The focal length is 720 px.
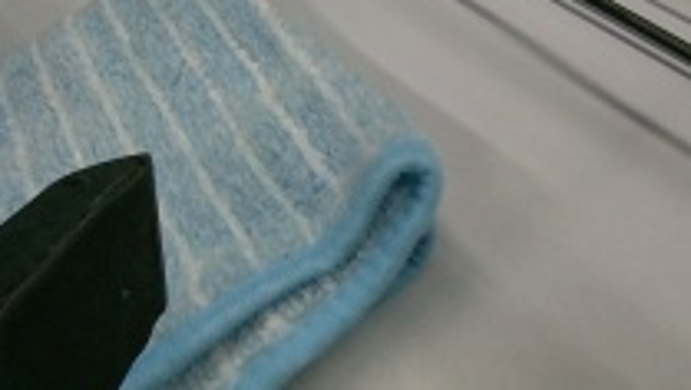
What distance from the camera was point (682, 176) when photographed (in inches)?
7.07

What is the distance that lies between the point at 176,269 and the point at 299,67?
0.062 m

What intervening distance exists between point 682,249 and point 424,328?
65 millimetres

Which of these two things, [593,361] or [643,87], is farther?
[643,87]

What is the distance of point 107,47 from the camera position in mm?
232

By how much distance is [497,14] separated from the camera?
0.226 meters

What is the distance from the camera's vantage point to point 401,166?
0.517 feet

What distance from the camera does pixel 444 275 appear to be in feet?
0.592

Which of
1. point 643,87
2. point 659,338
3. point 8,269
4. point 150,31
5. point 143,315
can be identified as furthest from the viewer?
point 150,31

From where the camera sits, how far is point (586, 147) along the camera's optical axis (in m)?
0.191

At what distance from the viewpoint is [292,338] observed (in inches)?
6.29

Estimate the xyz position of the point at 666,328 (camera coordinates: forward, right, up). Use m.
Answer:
(0.160, 0.073, -0.030)

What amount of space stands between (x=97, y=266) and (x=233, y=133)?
4.48 inches

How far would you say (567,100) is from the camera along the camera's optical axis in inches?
7.91

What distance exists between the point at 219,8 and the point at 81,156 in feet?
0.197

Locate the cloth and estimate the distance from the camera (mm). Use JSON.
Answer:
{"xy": [200, 173], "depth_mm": 191}

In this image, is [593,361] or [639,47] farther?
[639,47]

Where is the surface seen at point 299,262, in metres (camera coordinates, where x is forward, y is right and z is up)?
(0.163, -0.010, -0.015)
